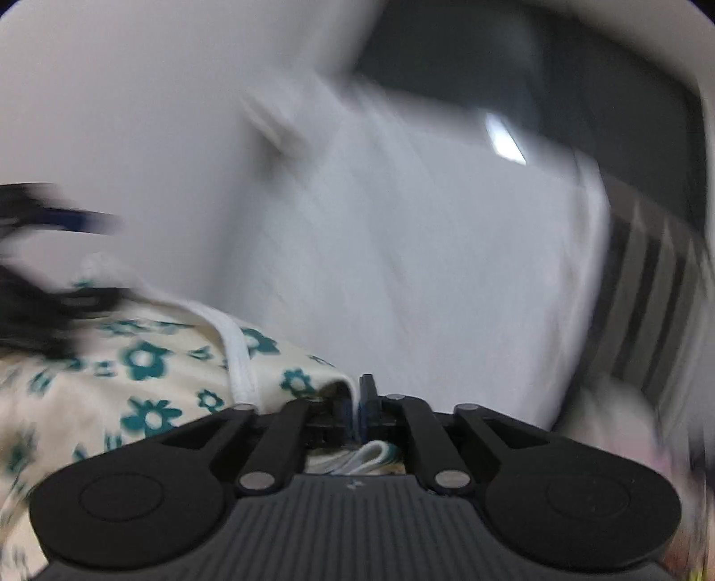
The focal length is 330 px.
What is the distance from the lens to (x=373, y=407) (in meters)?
0.102

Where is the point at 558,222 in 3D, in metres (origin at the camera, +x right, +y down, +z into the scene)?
(0.459, -0.194, 0.648)

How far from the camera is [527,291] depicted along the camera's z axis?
67.0cm

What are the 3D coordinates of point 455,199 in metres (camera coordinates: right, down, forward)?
(0.215, -0.240, 0.694)

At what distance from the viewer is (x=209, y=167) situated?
65.3cm

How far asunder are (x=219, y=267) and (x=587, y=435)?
102.0 cm

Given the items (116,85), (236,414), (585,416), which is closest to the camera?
(236,414)

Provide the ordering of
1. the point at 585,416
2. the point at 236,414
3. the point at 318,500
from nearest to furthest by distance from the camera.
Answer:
the point at 318,500
the point at 236,414
the point at 585,416

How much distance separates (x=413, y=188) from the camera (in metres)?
0.711

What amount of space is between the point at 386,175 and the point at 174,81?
50.5cm

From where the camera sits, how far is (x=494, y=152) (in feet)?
2.190

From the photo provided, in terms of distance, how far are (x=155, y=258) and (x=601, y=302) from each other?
105.8 centimetres

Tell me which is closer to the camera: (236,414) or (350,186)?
(236,414)

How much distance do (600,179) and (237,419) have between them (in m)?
0.889

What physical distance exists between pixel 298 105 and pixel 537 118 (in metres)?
0.677

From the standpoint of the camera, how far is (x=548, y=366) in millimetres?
675

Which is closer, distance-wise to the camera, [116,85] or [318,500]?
[318,500]

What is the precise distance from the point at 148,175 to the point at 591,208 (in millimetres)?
952

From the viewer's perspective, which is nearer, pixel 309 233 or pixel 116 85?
pixel 116 85

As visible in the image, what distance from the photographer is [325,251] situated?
29.61 inches

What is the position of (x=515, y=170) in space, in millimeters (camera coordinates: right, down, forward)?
(361, -315, 661)

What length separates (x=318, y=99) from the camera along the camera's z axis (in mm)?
711

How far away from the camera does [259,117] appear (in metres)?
0.728
